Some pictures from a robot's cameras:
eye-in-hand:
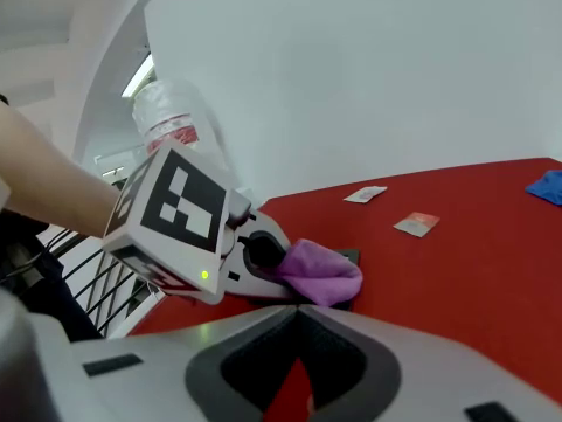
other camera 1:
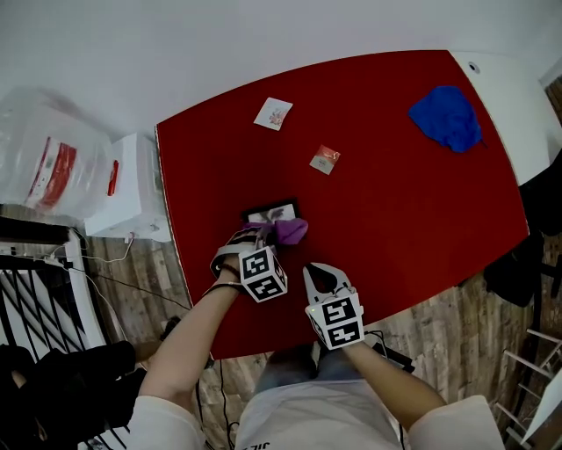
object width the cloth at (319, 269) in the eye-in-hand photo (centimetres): 6.0
